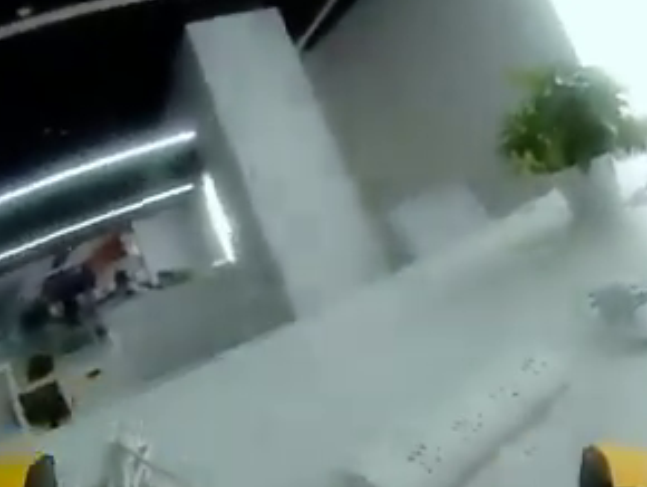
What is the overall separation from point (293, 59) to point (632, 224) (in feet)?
10.006

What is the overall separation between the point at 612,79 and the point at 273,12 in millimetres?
3021

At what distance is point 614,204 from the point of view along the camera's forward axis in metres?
0.866

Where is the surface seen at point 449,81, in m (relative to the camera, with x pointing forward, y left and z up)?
(2.321, -0.666, 0.843)

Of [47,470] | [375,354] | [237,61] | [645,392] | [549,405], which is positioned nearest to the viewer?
[47,470]

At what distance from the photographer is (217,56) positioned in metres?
3.076

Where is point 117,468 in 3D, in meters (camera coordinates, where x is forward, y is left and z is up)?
(0.397, 0.201, -0.222)

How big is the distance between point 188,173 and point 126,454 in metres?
4.451

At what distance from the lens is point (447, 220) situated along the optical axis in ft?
5.228

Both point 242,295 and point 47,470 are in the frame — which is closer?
point 47,470

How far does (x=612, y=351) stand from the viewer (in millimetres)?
369

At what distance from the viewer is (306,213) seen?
3255mm

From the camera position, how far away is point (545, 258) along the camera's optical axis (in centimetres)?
76.4

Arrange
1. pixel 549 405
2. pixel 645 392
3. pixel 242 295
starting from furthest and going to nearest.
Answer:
pixel 242 295, pixel 549 405, pixel 645 392

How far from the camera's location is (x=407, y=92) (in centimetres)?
258.6

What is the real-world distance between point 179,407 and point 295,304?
243.6cm

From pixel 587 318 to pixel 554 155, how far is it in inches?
21.32

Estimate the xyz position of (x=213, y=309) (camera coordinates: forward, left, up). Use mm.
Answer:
(1347, 321, -193)

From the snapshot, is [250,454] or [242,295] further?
[242,295]

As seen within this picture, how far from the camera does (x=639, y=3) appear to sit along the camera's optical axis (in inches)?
54.24

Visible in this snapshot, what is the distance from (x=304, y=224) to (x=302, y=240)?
11.0 centimetres

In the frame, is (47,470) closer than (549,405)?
Yes

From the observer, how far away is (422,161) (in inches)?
106.24
